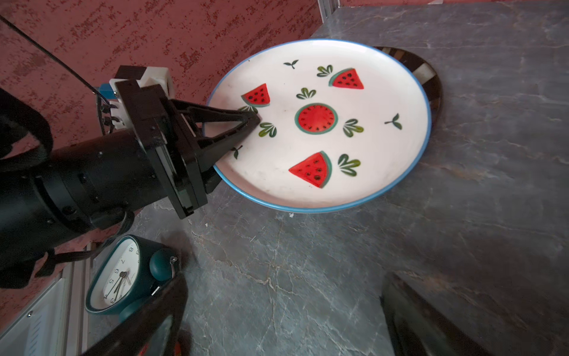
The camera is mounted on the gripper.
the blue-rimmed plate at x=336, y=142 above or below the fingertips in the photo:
Above.
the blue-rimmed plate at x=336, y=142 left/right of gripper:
Right.
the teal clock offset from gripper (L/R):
Left: 19 centimetres.
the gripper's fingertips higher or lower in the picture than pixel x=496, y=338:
Higher.
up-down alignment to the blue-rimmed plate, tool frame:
Up: 3 centimetres.
